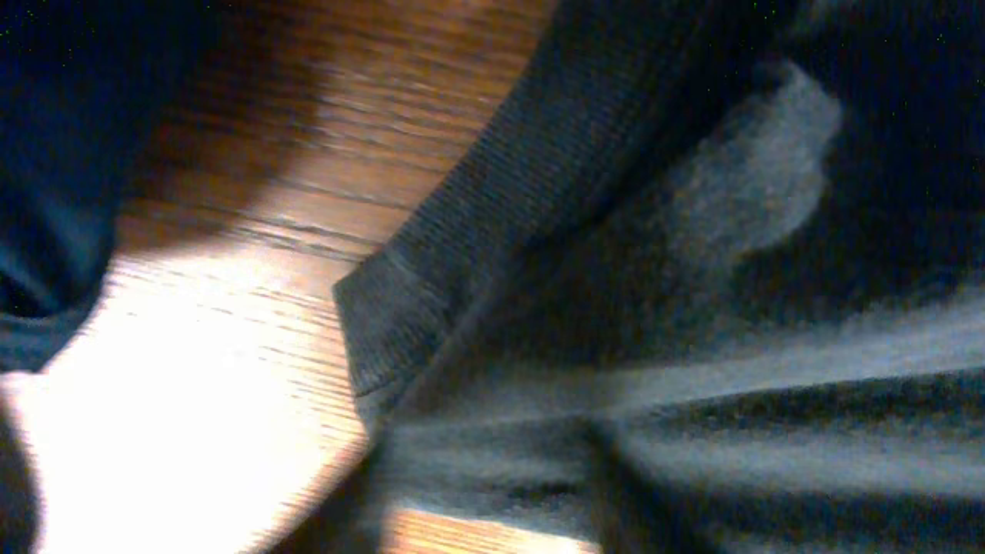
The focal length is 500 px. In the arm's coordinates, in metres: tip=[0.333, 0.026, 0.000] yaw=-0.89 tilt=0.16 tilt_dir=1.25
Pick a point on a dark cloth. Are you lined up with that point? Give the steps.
Dark cloth: at (665, 320)
Spot straight below the gripper: (493, 429)
Offset right in the image ≈ 0.032 m
Offset up in the image ≈ 0.027 m
Image right, in the arm's axes = (cos(yaw), sin(yaw)) = (cos(-0.89), sin(-0.89)) = (0.629, -0.777)
Image up, in the arm's axes = (-sin(yaw), cos(yaw)) = (0.777, 0.629)
Move = offset right × image right + offset up × image up = 0.032 × (0.629, -0.777) + 0.027 × (0.777, 0.629) = (0.041, -0.008) m
Goal = tip + move = (0.333, 0.026) + (0.041, -0.008) = (0.374, 0.018) m
Distance to move = √(0.041² + (-0.008)²) = 0.042 m
Lined up (within 0.02 m)? 0.042 ≥ 0.02, so no
